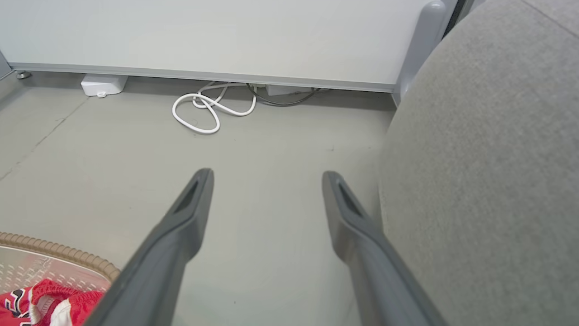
Looking at the pale panel at (194, 14) and the spot at pixel (487, 197), what sits nearer the lens is the spot at pixel (487, 197).
From the viewpoint, the spot at pixel (438, 216) is farther than the seat at (507, 161) by approximately 5 cm.
The range from the camera to the spot at pixel (438, 282) is 18 cm.
The z-distance from the camera to the spot at pixel (506, 62) is 18 cm.
Looking at the spot at pixel (248, 264) and the spot at pixel (494, 229), the one further back is the spot at pixel (248, 264).
The distance between the lens and the spot at pixel (133, 2) is 50 cm.
A string stretched from the seat at (507, 161) to the pale panel at (194, 14) would measure 55 cm.
The Euclidean distance from the spot at pixel (438, 216) to the spot at pixel (506, 62) measures 11 cm.
